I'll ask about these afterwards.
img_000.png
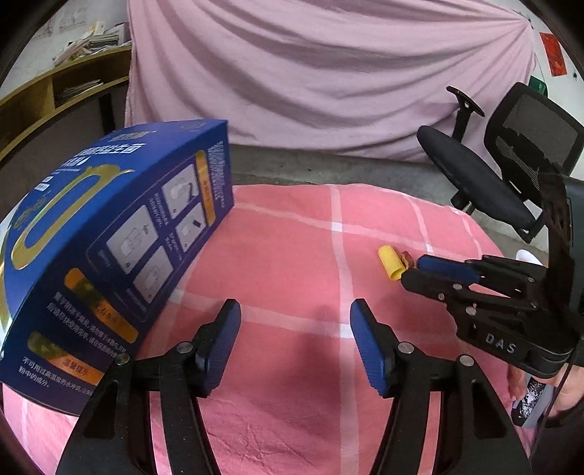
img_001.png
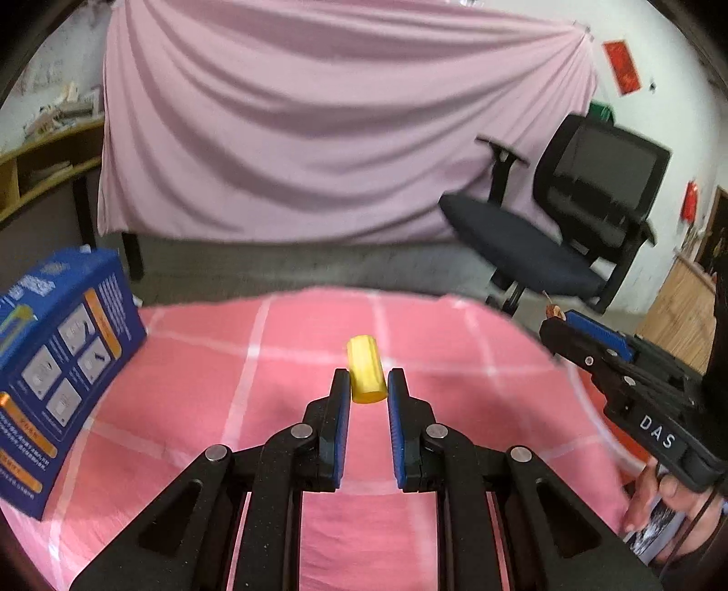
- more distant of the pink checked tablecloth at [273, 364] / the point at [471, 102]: the point at [471, 102]
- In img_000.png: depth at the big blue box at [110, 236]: 2.7 inches
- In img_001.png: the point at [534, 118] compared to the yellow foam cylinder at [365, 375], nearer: the yellow foam cylinder at [365, 375]
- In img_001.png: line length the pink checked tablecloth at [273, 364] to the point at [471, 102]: 40.1 inches
